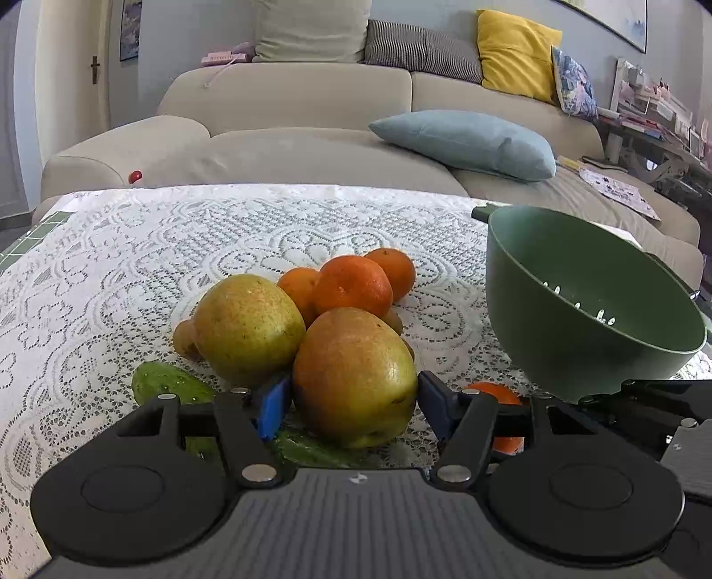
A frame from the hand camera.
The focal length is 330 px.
**Not the pixel distance, the real one: how far is point [506, 244] from point [562, 217] (millimetres)?**
about 81 millimeters

**how far is point [177, 369] from point [181, 120] in real life
Measure in millimetres.**
about 1140 millimeters

**Is point [394, 118] or point [562, 217] the nearer one?**
point [562, 217]

